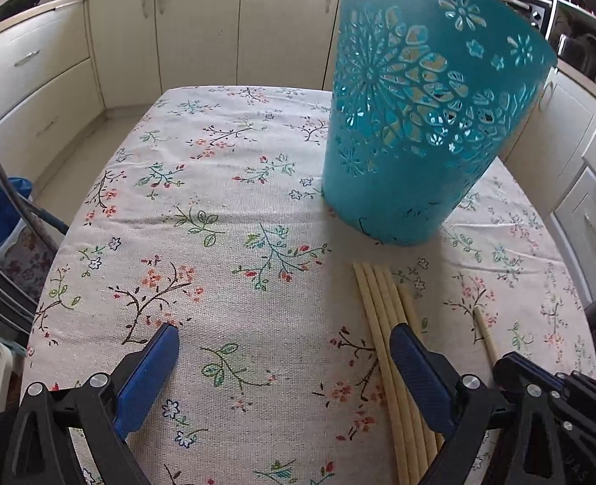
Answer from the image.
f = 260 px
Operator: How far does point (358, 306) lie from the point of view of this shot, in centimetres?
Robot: 13.8 centimetres.
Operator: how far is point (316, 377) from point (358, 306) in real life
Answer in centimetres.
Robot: 4.6 centimetres.
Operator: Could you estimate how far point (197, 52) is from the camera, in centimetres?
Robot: 83.6 centimetres.
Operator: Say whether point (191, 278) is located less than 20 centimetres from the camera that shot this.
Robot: Yes.
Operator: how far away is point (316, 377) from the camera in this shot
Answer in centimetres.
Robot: 11.1 centimetres.
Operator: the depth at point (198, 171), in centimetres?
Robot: 18.5 centimetres.
